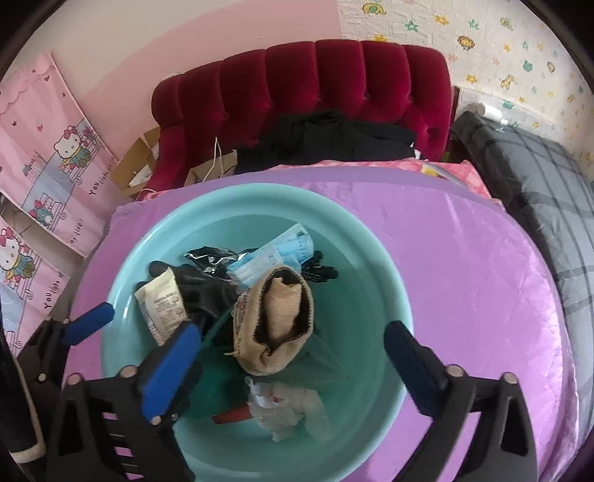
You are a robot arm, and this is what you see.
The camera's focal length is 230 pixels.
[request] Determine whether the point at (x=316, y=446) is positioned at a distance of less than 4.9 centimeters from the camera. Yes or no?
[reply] no
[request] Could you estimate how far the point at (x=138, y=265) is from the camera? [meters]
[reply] 0.198 meters
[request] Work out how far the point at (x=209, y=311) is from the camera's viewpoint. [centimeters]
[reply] 18.7 centimeters
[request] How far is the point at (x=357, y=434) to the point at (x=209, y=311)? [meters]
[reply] 0.153 meters
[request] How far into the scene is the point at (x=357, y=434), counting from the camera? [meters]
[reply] 0.105 meters
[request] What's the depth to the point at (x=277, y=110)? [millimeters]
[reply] 729 millimeters
